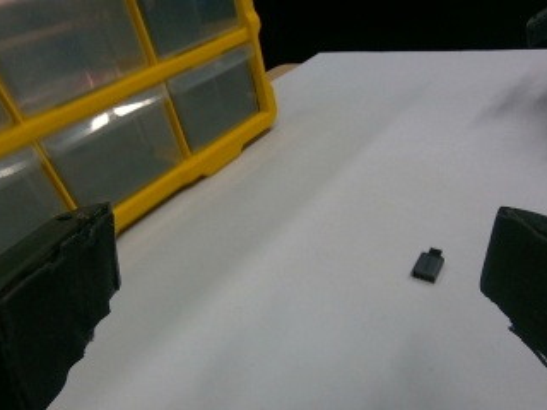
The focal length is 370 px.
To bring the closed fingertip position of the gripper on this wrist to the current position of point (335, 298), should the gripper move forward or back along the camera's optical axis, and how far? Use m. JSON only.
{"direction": "forward", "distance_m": 0.121}

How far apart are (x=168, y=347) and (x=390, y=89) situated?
417 mm

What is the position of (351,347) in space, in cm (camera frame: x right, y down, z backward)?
(4.3, 7.8, -20.4)

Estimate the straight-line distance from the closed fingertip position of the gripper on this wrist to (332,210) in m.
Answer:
0.20

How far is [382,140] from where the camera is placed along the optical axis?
15.07 inches

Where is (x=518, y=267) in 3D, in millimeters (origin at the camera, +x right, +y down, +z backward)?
(53, 14, -81)

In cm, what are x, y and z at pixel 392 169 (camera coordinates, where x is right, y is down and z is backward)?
(10.7, -3.2, -33.7)

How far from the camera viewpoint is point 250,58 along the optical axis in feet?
1.33

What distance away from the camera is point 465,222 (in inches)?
10.44

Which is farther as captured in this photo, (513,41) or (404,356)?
(513,41)

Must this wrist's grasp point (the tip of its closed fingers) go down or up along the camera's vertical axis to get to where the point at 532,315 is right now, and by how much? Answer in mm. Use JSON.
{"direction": "down", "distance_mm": 21}

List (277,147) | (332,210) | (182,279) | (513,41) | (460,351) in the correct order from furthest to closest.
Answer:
1. (513,41)
2. (277,147)
3. (332,210)
4. (182,279)
5. (460,351)

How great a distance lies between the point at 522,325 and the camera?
0.267ft

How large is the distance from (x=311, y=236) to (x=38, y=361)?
0.23m

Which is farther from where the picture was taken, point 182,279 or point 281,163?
point 281,163

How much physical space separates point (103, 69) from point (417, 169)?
10.91 inches

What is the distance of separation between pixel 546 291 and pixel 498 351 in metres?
0.14

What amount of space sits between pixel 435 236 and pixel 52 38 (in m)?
0.30

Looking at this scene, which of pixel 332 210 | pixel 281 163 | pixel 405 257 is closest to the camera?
pixel 405 257

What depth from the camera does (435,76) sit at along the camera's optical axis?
49.8 cm

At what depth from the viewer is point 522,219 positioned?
80 mm

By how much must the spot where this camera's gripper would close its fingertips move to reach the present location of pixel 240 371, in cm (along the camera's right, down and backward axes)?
(-2.6, 9.0, -9.2)

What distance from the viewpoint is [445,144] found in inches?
13.99

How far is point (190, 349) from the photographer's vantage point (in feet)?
0.73

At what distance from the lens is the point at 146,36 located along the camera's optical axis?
0.31 m

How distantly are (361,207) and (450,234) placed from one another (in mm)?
69

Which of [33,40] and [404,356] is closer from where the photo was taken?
[404,356]
